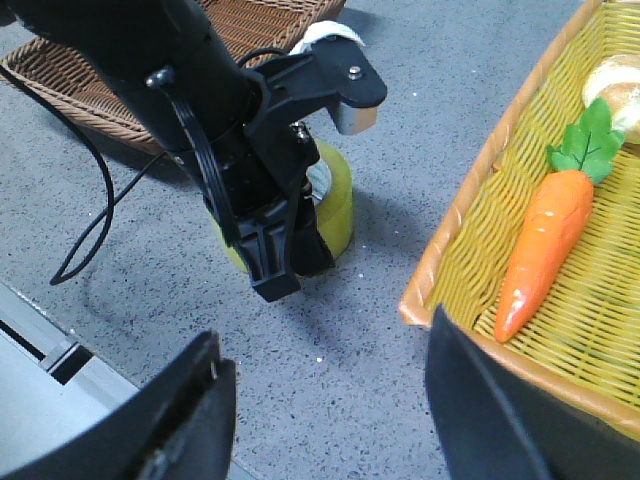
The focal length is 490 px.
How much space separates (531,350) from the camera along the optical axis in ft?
0.998

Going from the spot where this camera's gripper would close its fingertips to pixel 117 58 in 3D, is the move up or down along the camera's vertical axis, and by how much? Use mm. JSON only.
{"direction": "up", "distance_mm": 99}

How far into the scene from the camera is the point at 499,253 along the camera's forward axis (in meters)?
0.334

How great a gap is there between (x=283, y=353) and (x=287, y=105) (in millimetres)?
170

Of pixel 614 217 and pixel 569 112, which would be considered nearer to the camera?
pixel 614 217

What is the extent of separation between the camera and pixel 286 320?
345mm

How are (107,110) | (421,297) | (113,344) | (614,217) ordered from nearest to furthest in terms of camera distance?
(421,297) → (113,344) → (614,217) → (107,110)

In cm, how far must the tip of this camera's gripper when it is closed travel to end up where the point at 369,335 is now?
22.1

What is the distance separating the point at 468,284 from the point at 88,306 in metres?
0.272

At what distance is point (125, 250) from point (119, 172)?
0.328 feet

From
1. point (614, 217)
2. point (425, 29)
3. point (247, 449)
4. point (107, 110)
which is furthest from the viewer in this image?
point (425, 29)

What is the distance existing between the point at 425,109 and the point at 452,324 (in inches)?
16.06

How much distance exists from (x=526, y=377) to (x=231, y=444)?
6.67 inches

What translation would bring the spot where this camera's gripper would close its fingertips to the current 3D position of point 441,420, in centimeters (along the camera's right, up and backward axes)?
(2.3, -0.8, 1.3)

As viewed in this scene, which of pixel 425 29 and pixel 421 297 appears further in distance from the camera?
pixel 425 29

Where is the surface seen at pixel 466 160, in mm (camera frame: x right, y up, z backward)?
(132, 60, -434)

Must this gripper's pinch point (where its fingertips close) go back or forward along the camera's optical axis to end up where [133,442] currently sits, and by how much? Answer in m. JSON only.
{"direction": "back", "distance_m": 0.046}

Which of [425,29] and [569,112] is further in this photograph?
[425,29]

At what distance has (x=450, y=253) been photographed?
0.296 m

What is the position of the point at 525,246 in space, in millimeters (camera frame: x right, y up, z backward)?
(137, -12, -325)

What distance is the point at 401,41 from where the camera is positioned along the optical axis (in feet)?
1.884

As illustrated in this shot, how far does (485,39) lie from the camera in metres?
0.561

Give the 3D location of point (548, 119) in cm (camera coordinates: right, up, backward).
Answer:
(18.6, 8.7, -39.8)

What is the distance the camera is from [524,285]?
30.8cm

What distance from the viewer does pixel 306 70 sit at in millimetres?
248

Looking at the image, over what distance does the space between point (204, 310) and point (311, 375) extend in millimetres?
94

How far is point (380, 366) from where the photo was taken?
0.317 m
